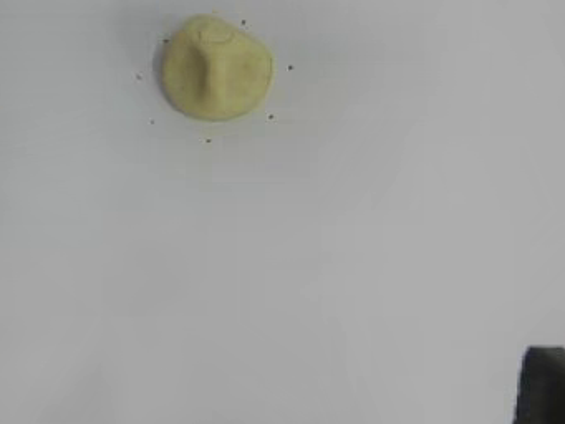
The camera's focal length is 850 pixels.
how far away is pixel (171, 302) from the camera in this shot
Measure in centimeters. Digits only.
41.4
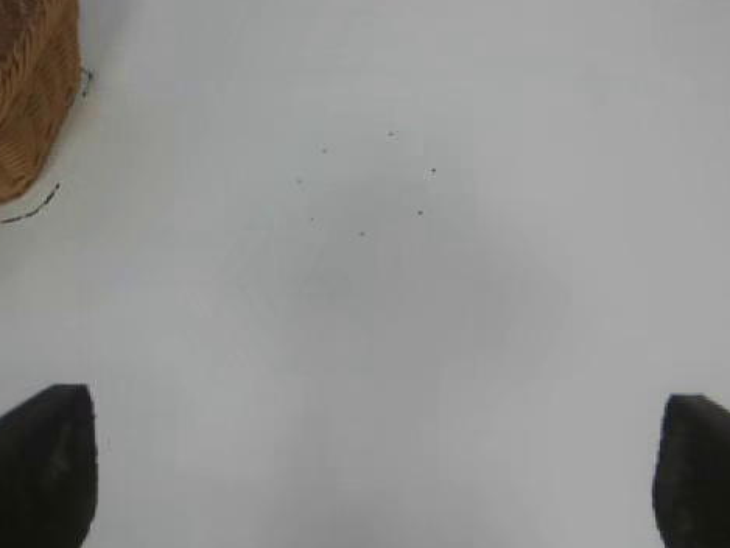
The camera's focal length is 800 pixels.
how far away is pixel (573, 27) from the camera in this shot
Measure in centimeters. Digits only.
60.1
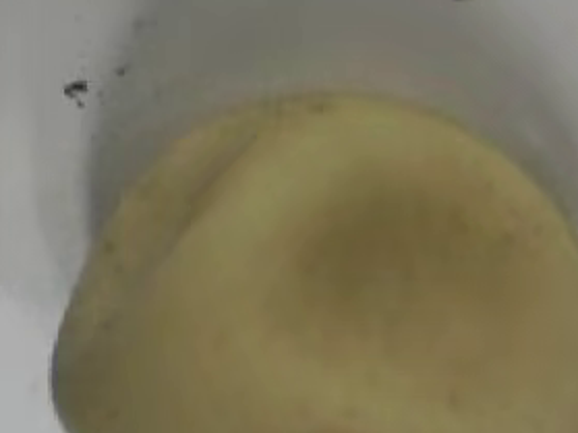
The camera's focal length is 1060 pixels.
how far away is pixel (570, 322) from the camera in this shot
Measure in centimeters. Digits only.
10.6
